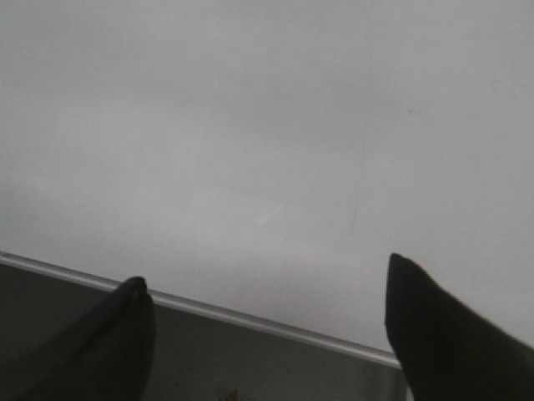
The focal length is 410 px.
Getting the TCP in line with the whiteboard at (250,124) takes 1.2 cm left and 0.9 cm up.
Only counting the approach direction, the whiteboard at (250,124) is forward of the fingertip plane by 21.4 cm.
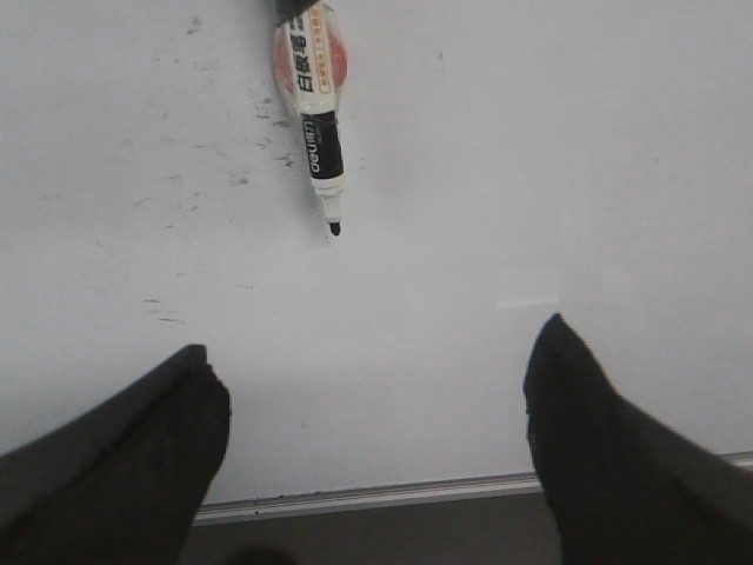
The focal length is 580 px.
Getting the TCP in line with the uncapped black-and-white marker at (314,106) takes 2.2 cm left and 4.8 cm up.
Only counting the approach direction, the uncapped black-and-white marker at (314,106) is forward of the fingertip plane by 13.4 cm.
